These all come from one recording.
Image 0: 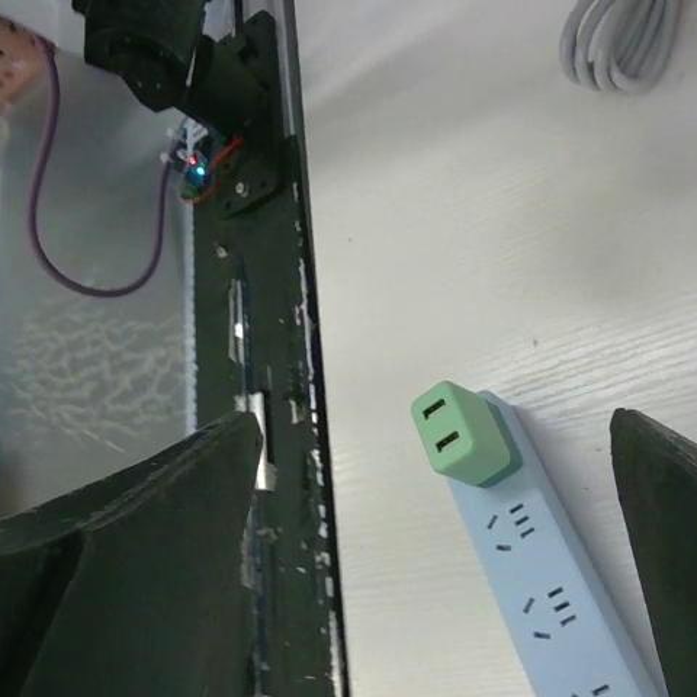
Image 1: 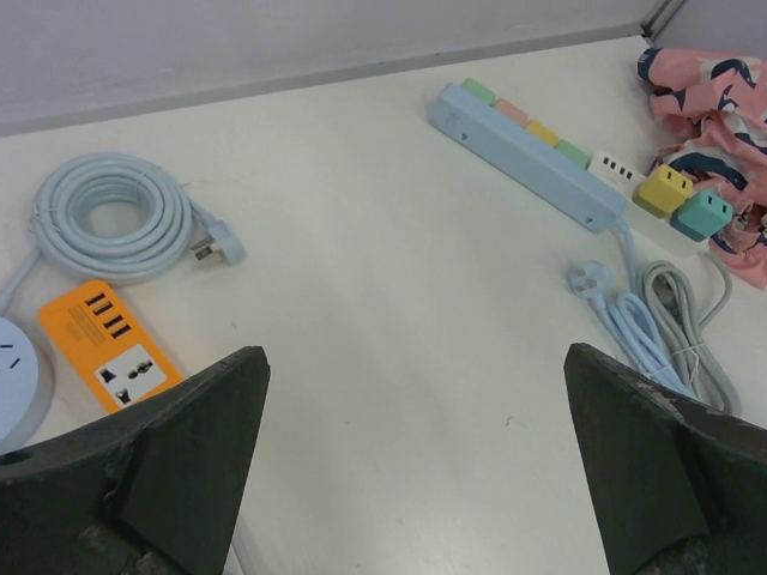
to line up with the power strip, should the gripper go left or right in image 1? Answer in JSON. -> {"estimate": "left"}
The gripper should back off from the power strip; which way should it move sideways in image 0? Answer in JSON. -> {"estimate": "left"}
